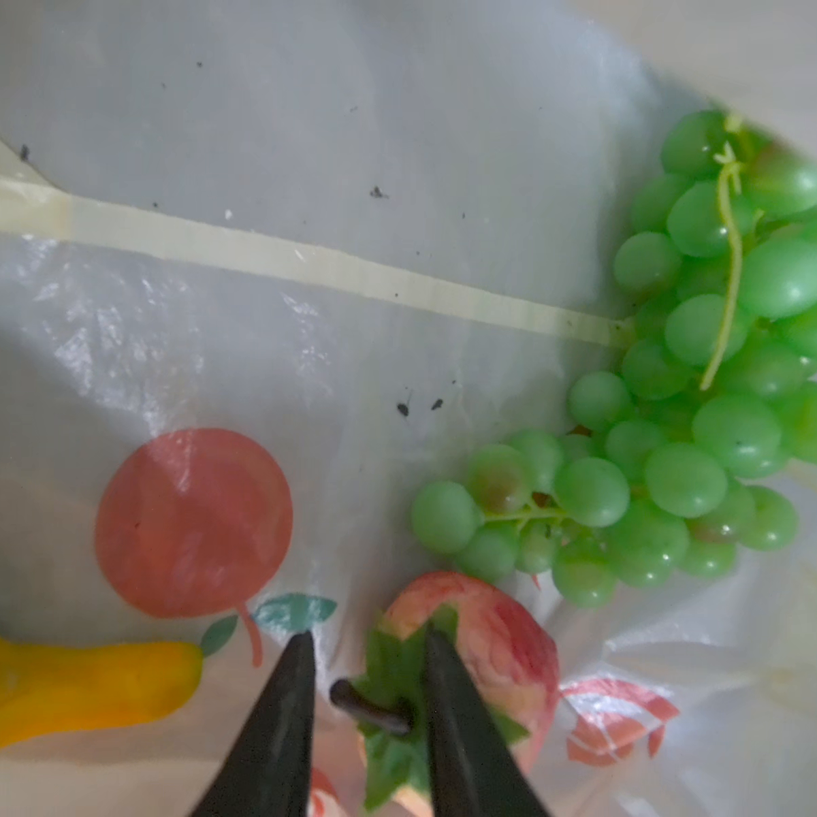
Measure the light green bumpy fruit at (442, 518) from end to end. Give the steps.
Physical size ≈ 1.8 cm
Opposite edges: (420, 541), (469, 492)
Apparent size = √((469 − 420)² + (541 − 492)²) = 69 px
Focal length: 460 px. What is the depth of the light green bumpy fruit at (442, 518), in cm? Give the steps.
Depth = focal length × physical size / apparent size = 460 × 1.8 / 69 = 12.0 cm
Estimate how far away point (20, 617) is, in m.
0.096
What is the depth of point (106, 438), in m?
0.098
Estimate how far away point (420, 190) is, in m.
0.121
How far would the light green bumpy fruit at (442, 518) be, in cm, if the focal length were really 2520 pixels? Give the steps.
Depth = focal length × physical size / apparent size = 2520 × 1.8 / 69 = 65.7 cm
